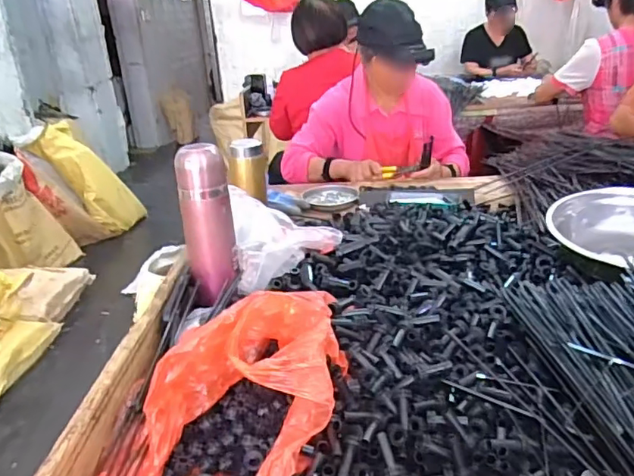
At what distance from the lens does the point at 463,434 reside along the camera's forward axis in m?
0.487

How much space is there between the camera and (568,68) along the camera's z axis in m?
2.027

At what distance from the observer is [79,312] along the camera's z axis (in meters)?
2.494

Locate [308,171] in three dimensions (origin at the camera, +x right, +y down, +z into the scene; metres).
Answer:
(-0.023, -0.190, 1.551)

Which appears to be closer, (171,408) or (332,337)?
(171,408)

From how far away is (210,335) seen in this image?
52.0cm

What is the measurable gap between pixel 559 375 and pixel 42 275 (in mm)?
2485

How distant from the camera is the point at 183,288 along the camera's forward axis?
70.3cm

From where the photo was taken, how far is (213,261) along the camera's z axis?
0.730 metres

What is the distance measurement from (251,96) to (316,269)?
1.934 metres

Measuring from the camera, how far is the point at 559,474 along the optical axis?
0.450 m

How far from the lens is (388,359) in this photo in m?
0.549

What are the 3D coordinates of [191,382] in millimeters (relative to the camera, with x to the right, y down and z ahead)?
(-124, 142, 534)

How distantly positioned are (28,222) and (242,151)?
2.039m

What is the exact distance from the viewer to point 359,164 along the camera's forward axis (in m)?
1.421

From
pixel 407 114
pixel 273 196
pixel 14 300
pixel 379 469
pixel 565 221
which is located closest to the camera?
pixel 379 469

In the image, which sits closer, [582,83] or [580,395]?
[580,395]

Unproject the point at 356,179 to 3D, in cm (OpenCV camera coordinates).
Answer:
(10.3, -15.3, 140.6)

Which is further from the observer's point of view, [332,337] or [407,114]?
[407,114]

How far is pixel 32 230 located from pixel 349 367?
2521mm

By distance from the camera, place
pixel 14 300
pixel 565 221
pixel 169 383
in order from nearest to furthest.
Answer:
pixel 169 383
pixel 565 221
pixel 14 300

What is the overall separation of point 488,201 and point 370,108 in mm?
528

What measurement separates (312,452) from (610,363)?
0.289 metres
